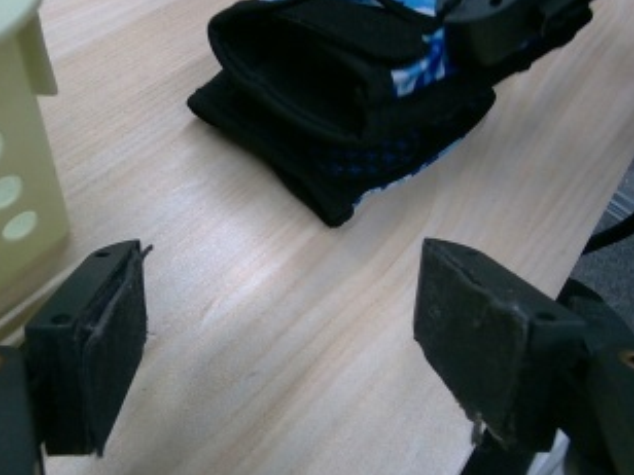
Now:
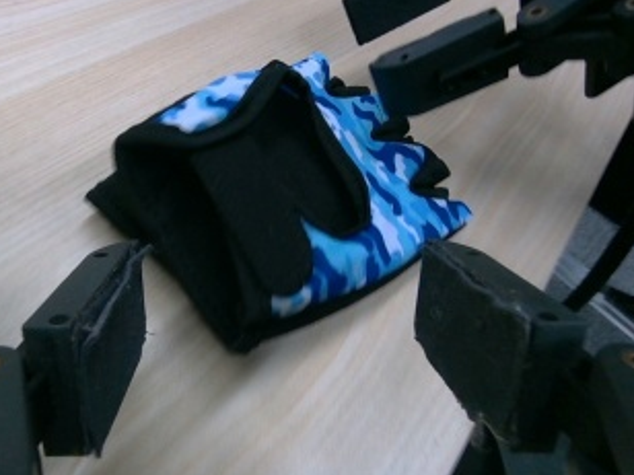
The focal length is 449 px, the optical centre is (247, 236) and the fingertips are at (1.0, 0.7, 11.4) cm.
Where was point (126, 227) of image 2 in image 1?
[227, 123]
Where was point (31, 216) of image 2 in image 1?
[142, 124]
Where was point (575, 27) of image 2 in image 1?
out of view
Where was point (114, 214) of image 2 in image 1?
[212, 116]
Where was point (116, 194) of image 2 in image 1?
[214, 94]
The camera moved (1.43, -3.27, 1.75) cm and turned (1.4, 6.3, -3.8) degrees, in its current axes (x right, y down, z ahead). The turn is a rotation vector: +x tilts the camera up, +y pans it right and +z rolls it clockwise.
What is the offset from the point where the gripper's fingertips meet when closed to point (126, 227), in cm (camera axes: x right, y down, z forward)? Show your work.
Match in image 1: (227, 123)
Lens distortion: small
With the camera's turn undone = (227, 123) rotated by (-1.4, -6.3, 3.8) degrees = (185, 131)
Shift in y = 131 - 227 = -96 px
Pixels from centre = 131 - 236 = -105 px
Depth = (focal length * move down - pixels from centre * move ahead) / shift = (449 * (-3.27) - (-105) * 1.75) / (-96) = (-1468.23 - (-183.75)) / (-96) = -1284.48 / (-96) = 13.4 cm
Right of the camera = (x - centre x) * depth / focal length = (126 - 247) * 13.4 / 449 = -3.6 cm
Down from the camera = (y - centre y) * depth / focal length = (227 - 236) * 13.4 / 449 = -0.3 cm
From the fingertips = (right, down, depth) - fingertips = (-3.6, -0.3, 13.4) - (1.0, 0.7, 11.4) = (-4.6, -1.0, 2.0) cm
If I closed now, would that point be between the fingertips? no
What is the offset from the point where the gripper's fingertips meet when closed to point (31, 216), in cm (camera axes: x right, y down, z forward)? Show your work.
Match in image 1: (142, 124)
Lens distortion: small
With the camera's turn undone = (142, 124) rotated by (-1.4, -6.3, 3.8) degrees = (97, 124)
Shift in y = 124 - 216 = -92 px
Pixels from centre = 124 - 236 = -112 px
Depth = (focal length * move down - pixels from centre * move ahead) / shift = (449 * (-3.27) - (-112) * 1.75) / (-92) = (-1468.23 - (-196)) / (-92) = -1272.23 / (-92) = 13.8 cm
Right of the camera = (x - centre x) * depth / focal length = (31 - 247) * 13.8 / 449 = -6.6 cm
Down from the camera = (y - centre y) * depth / focal length = (216 - 236) * 13.8 / 449 = -0.6 cm
From the fingertips = (right, down, depth) - fingertips = (-6.6, -0.6, 13.8) - (1.0, 0.7, 11.4) = (-7.6, -1.3, 2.4) cm
If I closed now, would that point be between the fingertips? no
